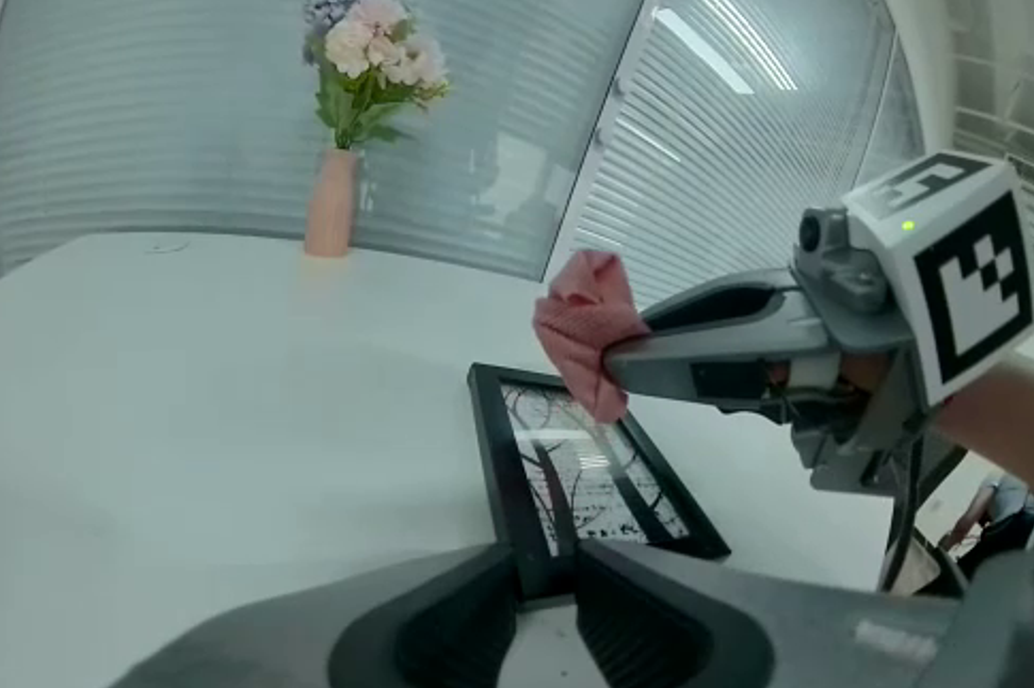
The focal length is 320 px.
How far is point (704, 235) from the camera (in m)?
0.657
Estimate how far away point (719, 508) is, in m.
0.181
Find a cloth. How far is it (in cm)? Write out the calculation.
Pixel: (585, 331)
Opposite edges: (546, 357), (641, 318)
Apparent span = √((641 − 546)² + (357 − 318)²) = 103 px
Physical span ≈ 5.2 cm
Depth = focal length × physical span / apparent span = 320 × 5.2 / 103 = 16.2 cm
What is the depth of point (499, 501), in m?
0.126
